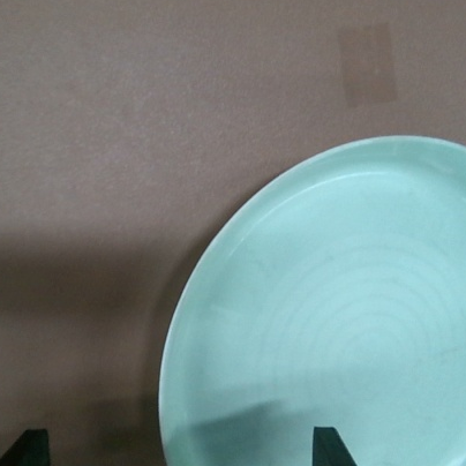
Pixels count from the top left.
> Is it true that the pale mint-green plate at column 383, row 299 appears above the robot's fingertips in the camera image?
Yes
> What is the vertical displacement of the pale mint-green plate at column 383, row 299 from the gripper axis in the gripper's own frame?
Up: 4.8 cm
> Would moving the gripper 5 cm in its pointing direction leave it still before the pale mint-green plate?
No
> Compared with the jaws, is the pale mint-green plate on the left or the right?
Right
